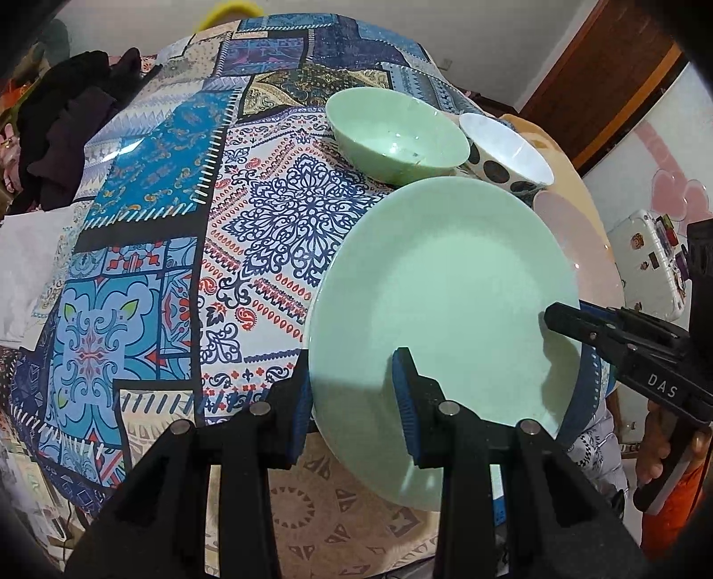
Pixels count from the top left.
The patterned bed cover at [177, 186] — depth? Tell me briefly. Close to 20.9 centimetres.
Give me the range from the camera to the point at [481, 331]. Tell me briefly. I'd say 14.4 centimetres.
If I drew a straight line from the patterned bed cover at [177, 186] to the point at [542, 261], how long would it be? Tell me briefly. ~31.6 centimetres
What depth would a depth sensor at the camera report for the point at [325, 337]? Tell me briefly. The depth is 11.1 centimetres.
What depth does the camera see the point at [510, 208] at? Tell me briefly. It's about 15.3 centimetres away.
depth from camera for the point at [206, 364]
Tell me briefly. Depth: 15.2 centimetres.
